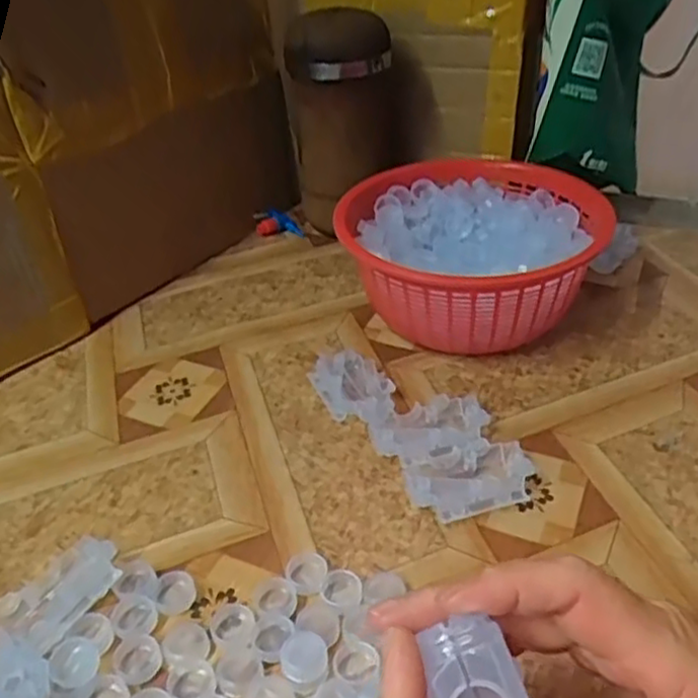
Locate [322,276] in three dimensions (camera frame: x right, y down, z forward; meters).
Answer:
(-0.022, -0.060, 0.601)

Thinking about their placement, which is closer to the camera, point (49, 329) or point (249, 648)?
point (249, 648)

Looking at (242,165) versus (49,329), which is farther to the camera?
(242,165)

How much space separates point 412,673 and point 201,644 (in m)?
0.151

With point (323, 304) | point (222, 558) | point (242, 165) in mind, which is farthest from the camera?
point (242, 165)

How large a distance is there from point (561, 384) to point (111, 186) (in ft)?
1.145

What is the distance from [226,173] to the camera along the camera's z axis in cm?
63.0

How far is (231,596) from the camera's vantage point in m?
0.347

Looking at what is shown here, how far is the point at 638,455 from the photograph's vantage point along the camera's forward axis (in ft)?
1.340

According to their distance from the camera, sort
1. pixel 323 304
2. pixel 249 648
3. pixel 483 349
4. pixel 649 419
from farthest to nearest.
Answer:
1. pixel 323 304
2. pixel 483 349
3. pixel 649 419
4. pixel 249 648

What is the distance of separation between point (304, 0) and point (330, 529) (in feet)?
1.567

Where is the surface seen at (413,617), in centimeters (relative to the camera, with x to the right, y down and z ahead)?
(2.1, 8.7, 23.0)

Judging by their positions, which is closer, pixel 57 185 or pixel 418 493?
pixel 418 493

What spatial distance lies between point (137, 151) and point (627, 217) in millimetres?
432

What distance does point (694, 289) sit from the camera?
554mm

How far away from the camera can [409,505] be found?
0.386m

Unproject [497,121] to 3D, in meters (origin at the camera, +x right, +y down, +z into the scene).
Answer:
(0.137, -0.209, 0.664)

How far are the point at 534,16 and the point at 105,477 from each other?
0.516 meters

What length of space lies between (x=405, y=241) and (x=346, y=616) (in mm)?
290

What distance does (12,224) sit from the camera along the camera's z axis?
47.5 centimetres

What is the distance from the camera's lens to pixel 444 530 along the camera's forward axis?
371 mm

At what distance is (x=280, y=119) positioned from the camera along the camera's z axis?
678mm

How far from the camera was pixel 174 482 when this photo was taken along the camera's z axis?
41.3 centimetres
